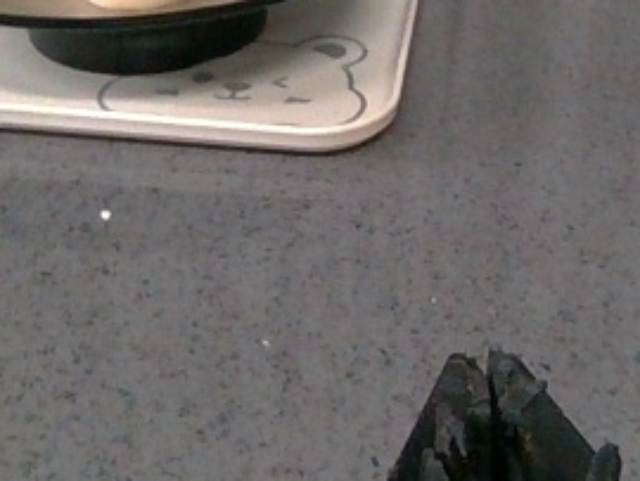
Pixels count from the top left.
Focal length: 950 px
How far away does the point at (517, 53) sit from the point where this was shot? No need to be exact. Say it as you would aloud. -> Forty-four centimetres
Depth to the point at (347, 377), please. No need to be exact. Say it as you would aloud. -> Twenty-seven centimetres
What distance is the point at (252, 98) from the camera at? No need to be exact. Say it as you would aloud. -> Forty centimetres
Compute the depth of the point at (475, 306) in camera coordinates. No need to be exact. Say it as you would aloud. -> Twenty-nine centimetres
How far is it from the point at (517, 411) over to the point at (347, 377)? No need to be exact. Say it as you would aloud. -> Eighteen centimetres
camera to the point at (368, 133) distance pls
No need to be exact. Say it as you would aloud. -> Thirty-six centimetres
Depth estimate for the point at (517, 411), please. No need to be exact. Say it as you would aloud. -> Nine centimetres
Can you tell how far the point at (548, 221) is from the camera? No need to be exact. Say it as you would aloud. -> Thirty-three centimetres
